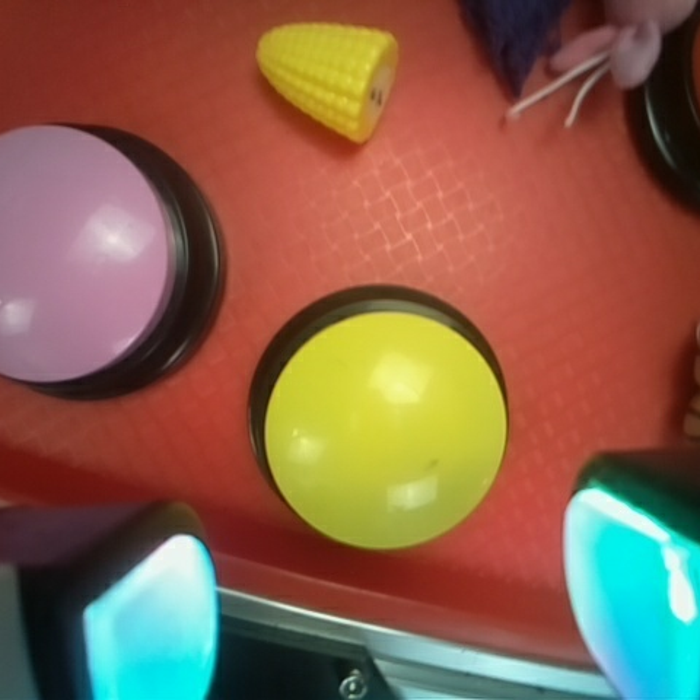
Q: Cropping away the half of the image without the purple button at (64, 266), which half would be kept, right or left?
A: left
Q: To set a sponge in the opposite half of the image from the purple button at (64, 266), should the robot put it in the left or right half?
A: right
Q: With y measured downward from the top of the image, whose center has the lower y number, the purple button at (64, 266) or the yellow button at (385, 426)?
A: the purple button
